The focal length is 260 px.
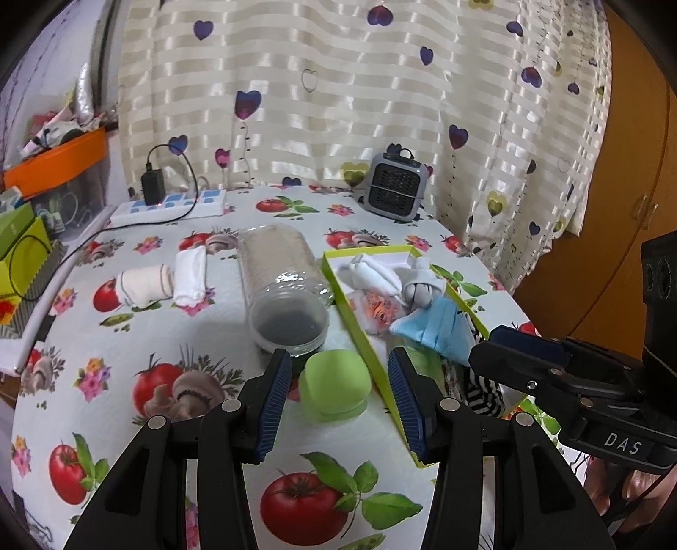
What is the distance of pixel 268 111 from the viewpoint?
1.417ft

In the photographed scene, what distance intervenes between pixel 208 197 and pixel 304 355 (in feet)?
1.337

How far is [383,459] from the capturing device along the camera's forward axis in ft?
0.624

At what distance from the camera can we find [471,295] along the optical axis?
384mm

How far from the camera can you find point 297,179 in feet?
1.926

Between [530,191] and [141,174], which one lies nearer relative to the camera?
[141,174]

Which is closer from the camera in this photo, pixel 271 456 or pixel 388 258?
pixel 271 456

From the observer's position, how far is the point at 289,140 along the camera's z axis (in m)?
0.498

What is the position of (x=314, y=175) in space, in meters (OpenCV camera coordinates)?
(-0.057, -0.271, 0.587)

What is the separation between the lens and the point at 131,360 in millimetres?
209

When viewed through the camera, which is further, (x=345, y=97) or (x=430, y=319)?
(x=345, y=97)

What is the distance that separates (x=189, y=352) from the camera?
0.237 metres

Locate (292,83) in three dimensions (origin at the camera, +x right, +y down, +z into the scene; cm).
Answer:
(-9.1, -40.6, 39.6)

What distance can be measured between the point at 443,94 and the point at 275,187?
0.489 meters

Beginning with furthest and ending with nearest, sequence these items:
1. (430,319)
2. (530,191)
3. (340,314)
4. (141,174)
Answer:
(530,191) > (141,174) > (340,314) > (430,319)

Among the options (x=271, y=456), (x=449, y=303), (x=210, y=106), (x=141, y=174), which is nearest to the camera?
(x=271, y=456)

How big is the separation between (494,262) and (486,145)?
1.970 feet

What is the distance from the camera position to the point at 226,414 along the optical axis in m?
0.071

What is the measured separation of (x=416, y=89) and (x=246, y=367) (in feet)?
2.128

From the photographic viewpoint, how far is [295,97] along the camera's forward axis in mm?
423

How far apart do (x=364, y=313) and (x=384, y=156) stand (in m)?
0.362

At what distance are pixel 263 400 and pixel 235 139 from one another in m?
0.558

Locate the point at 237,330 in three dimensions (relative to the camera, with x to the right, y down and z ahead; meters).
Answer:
(-0.111, 0.047, 0.270)
